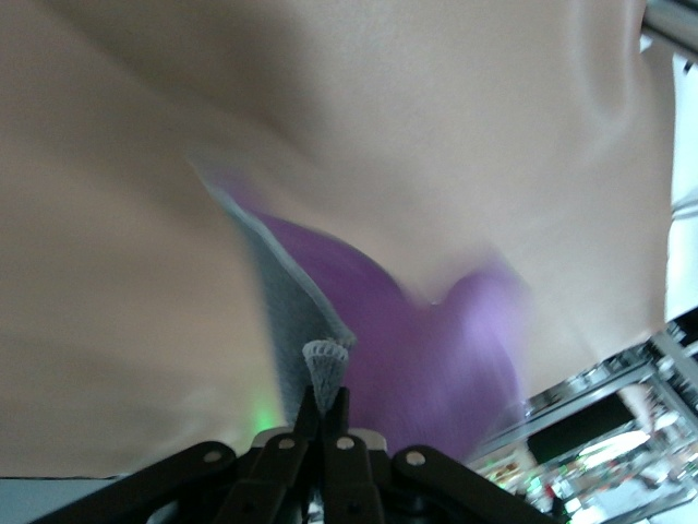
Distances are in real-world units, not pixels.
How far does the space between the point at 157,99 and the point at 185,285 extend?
235 millimetres

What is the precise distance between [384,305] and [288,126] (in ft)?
0.86

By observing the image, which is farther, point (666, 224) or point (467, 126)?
point (666, 224)

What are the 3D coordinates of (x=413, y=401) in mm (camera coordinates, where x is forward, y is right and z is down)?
(176, 26, 56)

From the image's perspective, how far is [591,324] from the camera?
1.07 m

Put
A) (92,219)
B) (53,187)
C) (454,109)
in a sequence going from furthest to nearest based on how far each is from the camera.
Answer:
1. (454,109)
2. (92,219)
3. (53,187)

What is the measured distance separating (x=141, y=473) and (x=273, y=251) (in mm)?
121

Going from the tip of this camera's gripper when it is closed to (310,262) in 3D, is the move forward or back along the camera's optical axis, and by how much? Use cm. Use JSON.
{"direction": "forward", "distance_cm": 5.0}

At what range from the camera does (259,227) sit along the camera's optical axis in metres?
0.23

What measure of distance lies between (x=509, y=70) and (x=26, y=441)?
0.85 m

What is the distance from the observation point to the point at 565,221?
0.67 meters

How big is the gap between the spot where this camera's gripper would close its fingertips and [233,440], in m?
0.84

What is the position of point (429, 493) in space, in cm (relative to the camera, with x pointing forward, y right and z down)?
(10.1, 1.8, 5.4)

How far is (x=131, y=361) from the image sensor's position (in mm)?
588

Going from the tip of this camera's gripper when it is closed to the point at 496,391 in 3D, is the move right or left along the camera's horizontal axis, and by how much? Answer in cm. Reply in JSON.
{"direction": "right", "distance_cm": 8.3}

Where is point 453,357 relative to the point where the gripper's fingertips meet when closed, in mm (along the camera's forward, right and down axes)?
(31, 57, -20)

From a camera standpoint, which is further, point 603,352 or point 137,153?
point 603,352

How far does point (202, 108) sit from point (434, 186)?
282 mm

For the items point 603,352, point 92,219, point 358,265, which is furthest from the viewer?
point 603,352

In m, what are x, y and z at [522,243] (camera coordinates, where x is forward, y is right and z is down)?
(0.683, 0.276, -0.037)

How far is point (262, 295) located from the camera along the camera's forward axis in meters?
0.23

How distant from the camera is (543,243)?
27.73 inches

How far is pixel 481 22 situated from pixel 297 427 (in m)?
0.40

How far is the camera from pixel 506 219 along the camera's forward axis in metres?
0.62

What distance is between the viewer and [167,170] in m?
0.40

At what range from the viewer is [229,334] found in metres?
0.61
